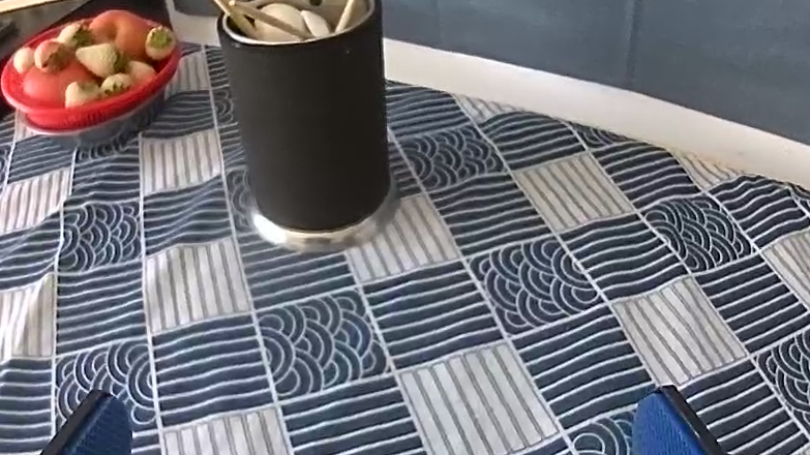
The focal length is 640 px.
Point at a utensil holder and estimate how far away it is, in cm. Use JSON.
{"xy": [309, 101], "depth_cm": 38.0}
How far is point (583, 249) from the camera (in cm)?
43.7
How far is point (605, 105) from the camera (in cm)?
58.1
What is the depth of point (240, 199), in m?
0.50
